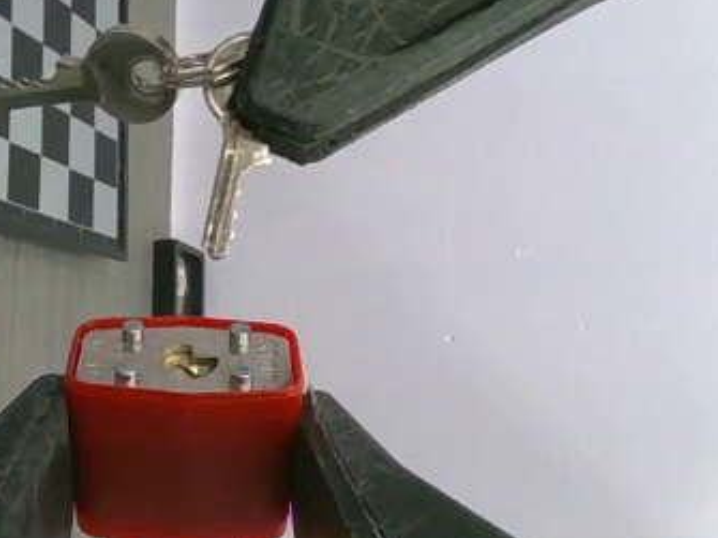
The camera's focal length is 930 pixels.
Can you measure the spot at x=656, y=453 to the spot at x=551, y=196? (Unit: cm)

About 21.1cm.

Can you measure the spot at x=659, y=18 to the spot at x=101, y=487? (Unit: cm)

About 74.9cm.

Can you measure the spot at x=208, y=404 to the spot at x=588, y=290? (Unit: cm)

About 66.0cm.

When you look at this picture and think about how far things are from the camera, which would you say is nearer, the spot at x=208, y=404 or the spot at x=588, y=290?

The spot at x=208, y=404 is the nearer one.

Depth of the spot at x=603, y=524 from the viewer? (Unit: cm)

About 72.0cm.

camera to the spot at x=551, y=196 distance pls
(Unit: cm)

The depth is 77.5cm.

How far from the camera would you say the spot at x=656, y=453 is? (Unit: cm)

Roughly 72.4cm from the viewpoint.

